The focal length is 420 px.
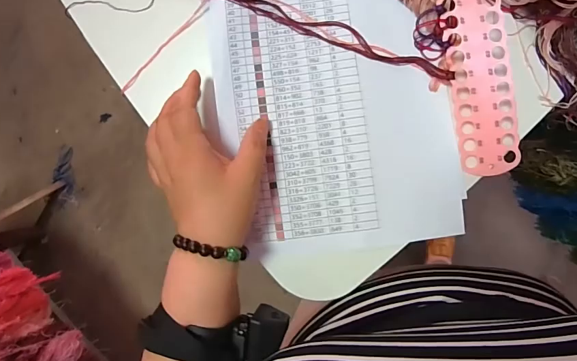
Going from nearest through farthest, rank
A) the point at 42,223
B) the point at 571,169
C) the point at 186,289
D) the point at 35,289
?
1. the point at 186,289
2. the point at 571,169
3. the point at 35,289
4. the point at 42,223

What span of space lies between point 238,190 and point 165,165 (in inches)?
2.69

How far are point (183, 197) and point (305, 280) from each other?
0.14 metres

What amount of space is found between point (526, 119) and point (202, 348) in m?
0.35

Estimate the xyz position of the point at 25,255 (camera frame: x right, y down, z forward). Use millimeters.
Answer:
(-1144, 321, 1536)

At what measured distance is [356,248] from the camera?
372 millimetres

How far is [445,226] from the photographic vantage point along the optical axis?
361 millimetres

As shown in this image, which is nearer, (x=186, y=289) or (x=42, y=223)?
(x=186, y=289)

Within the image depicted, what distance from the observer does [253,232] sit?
0.38 meters

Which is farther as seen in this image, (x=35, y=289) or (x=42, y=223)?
(x=42, y=223)

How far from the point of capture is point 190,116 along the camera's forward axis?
1.100 ft

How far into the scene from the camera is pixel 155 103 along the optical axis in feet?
1.26

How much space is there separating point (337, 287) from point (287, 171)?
0.12 metres

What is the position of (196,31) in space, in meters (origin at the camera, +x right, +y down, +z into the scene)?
(-0.091, -0.141, 0.378)

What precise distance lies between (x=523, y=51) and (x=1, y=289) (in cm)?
116.6

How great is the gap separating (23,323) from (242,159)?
2.956 ft

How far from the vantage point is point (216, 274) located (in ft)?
1.05

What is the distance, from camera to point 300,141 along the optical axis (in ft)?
1.23

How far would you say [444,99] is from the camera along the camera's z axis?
353 mm

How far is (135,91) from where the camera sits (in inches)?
15.53

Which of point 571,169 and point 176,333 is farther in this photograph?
point 571,169

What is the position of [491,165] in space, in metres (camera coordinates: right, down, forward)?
(0.181, -0.013, 0.344)

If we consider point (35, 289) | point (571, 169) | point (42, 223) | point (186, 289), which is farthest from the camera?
point (42, 223)
